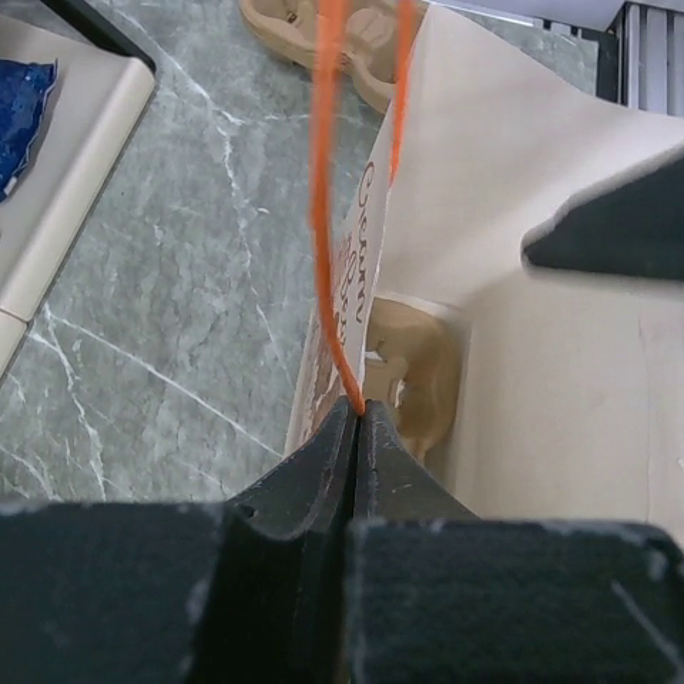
how much further does the gripper need to advance to be level with the brown pulp cup carrier at x=281, y=24
Options: 84.3 centimeters | 39.5 centimeters | 180.1 centimeters
Answer: 39.5 centimeters
Would the gripper have to move left or right to meet the brown pulp cup carrier at x=281, y=24?
Options: right | left
Answer: left
